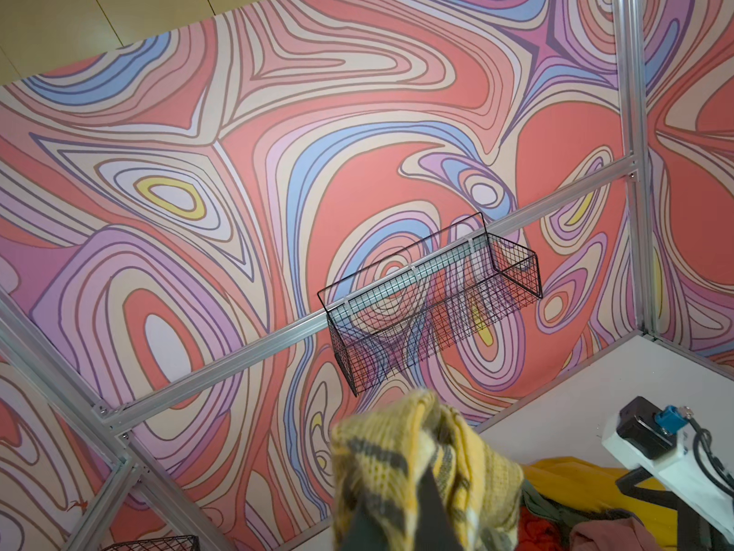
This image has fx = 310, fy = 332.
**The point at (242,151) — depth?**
Its depth is about 55.3 centimeters.

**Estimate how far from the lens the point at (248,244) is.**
Approximately 59.4 centimeters.

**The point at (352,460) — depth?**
The depth is 7.9 centimeters.

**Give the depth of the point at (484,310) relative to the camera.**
Maybe 72.4 centimeters.

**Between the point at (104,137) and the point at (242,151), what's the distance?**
Straight line: 19.3 centimeters.

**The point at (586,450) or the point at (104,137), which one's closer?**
the point at (104,137)

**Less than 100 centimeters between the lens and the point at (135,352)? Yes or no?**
yes

